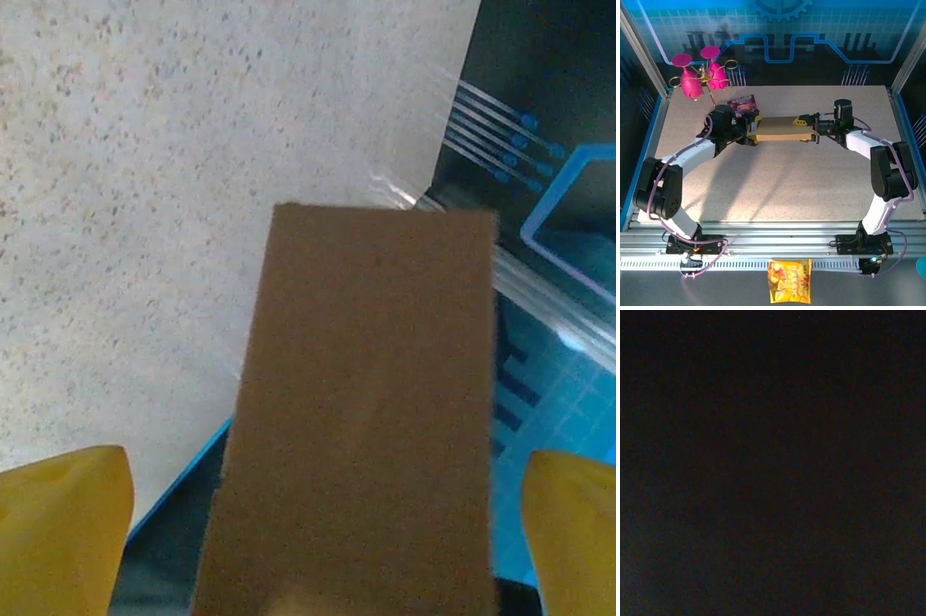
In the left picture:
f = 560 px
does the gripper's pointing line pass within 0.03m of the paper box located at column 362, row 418 yep
